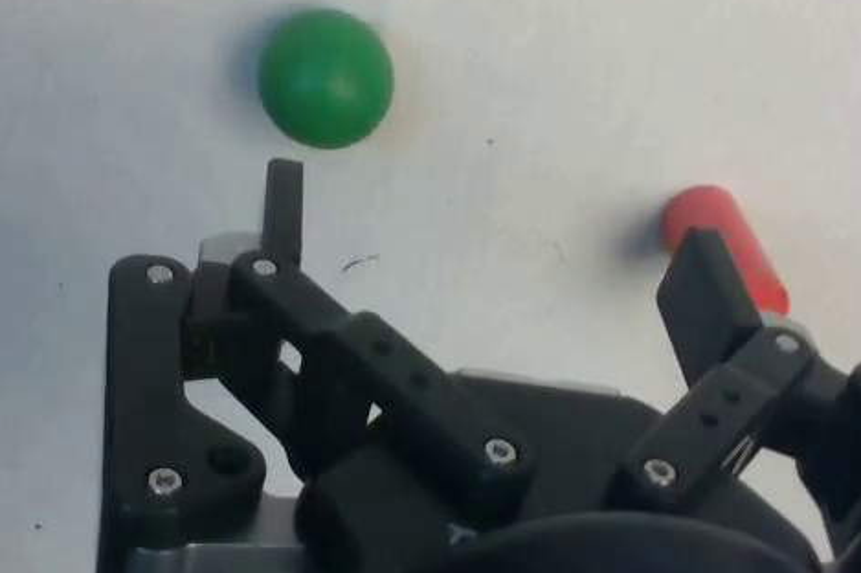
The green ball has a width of 0.043 m.
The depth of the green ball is 0.349 m.
